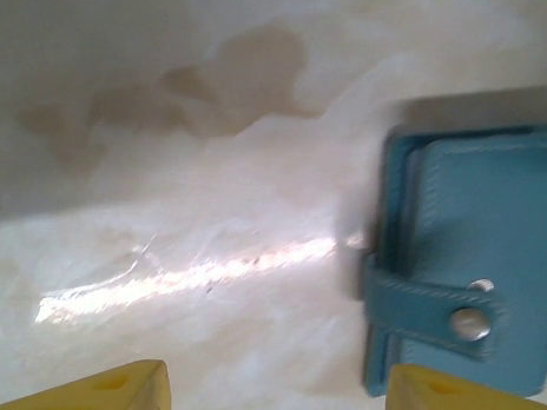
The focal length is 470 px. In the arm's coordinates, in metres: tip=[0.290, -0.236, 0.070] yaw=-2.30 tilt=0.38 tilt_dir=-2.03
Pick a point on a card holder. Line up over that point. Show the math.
Card holder: pixel (486, 209)
Going straight down, the gripper lands at: (213, 266)
Error right in the image ≈ 0.084 m
Error up in the image ≈ 0.016 m
Image right, in the arm's axes = (cos(yaw), sin(yaw)) = (cos(-2.30), sin(-2.30)) = (-0.666, -0.746)
Image up, in the arm's axes = (-sin(yaw), cos(yaw)) = (0.746, -0.666)
Move = error right · image right + error up · image up = 0.084 · (-0.666, -0.746) + 0.016 · (0.746, -0.666) = (-0.044, -0.073) m
Target = tip + move = (0.290, -0.236) + (-0.044, -0.073) = (0.246, -0.309) m
Distance to move = √((-0.044)² + (-0.073)²) = 0.085 m
Lined up before moving (within 0.02 m)? 0.085 ≥ 0.02, so no
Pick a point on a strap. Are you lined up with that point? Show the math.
Strap: pixel (409, 309)
Going straight down, the gripper lands at: (213, 266)
Error right in the image ≈ 0.055 m
Error up in the image ≈ -0.012 m
Image right, in the arm's axes = (cos(yaw), sin(yaw)) = (cos(-2.30), sin(-2.30)) = (-0.666, -0.746)
Image up, in the arm's axes = (-sin(yaw), cos(yaw)) = (0.746, -0.666)
Move = error right · image right + error up · image up = 0.055 · (-0.666, -0.746) + (-0.012) · (0.746, -0.666) = (-0.046, -0.033) m
Target = tip + move = (0.290, -0.236) + (-0.046, -0.033) = (0.244, -0.269) m
Distance to move = √((-0.046)² + (-0.033)²) = 0.057 m
Lined up (within 0.02 m)? 0.057 ≥ 0.02, so no
